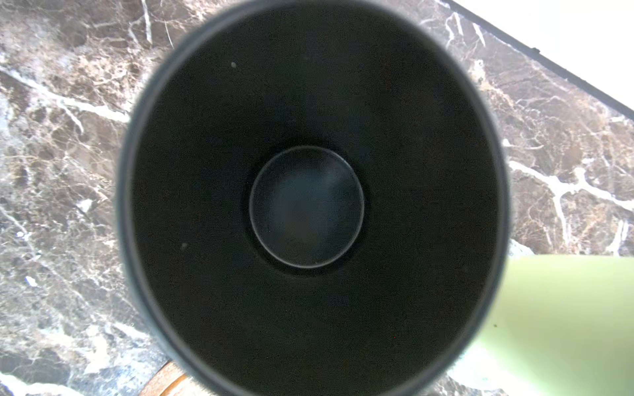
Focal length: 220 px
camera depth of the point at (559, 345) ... 3 in
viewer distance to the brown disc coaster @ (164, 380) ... 5 in
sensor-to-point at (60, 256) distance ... 5 in
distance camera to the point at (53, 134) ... 6 in
